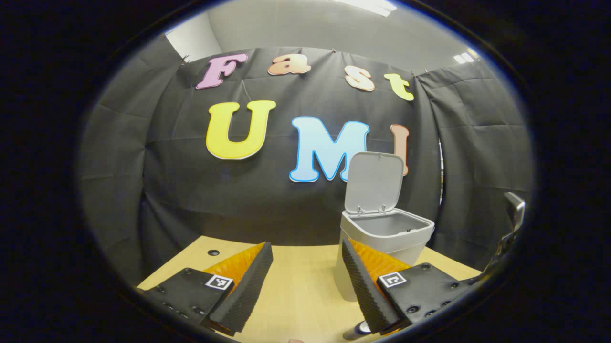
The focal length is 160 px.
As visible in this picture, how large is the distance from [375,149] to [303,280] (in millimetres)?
788

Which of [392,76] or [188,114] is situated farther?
[392,76]

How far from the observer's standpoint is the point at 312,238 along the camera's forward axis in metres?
0.733

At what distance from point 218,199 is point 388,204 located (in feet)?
2.408

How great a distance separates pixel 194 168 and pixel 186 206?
0.766ft

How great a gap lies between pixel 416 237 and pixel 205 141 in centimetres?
90.9

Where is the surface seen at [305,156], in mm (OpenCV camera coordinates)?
(9, -102, 693)

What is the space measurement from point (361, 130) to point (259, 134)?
514 mm

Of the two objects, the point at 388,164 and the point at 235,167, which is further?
the point at 235,167

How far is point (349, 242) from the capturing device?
13.5cm

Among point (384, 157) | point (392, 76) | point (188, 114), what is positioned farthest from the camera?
point (392, 76)

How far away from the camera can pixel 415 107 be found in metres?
0.824

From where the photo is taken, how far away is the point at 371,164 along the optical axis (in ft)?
1.514

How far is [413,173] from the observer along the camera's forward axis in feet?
2.637

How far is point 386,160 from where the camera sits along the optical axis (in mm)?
469

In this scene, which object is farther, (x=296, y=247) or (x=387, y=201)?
(x=296, y=247)

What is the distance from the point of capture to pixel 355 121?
29.86 inches

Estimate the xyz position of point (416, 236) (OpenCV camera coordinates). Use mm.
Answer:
(261, 159, 258)

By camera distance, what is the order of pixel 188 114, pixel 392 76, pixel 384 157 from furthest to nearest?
pixel 392 76 > pixel 188 114 > pixel 384 157

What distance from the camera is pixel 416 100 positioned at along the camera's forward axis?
2.715 feet

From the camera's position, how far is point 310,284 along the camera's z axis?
410mm

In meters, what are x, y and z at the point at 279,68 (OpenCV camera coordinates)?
(-0.141, -0.729, 0.690)

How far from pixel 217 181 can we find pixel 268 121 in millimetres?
405
